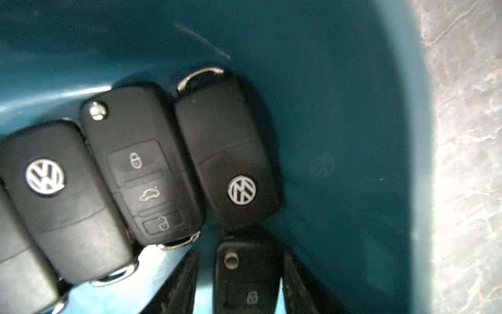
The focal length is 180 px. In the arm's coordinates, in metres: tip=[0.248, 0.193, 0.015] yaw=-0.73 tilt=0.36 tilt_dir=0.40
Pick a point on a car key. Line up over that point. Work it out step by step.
Car key: at (248, 285)
Going straight down, the gripper lands at: (242, 257)
Gap right in the picture ≈ 0.001 m
Gap up in the picture ≈ -0.006 m
Picture right, in the arm's axes = (cos(yaw), sin(yaw)) = (cos(-0.73), sin(-0.73)) = (0.745, -0.667)
Picture up, in the arm's axes = (-sin(yaw), cos(yaw)) = (0.667, 0.745)
Move = gap right × picture right + gap up × picture up = 0.001 × (0.745, -0.667) + (-0.006) × (0.667, 0.745) = (-0.003, -0.005) m
New position = tip + move = (0.248, 0.193) + (-0.003, -0.005) = (0.245, 0.188) m
Distance to move = √((-0.003)² + (-0.005)²) = 0.006 m
Lined up to begin with (within 0.02 m)? 0.006 < 0.02, so yes
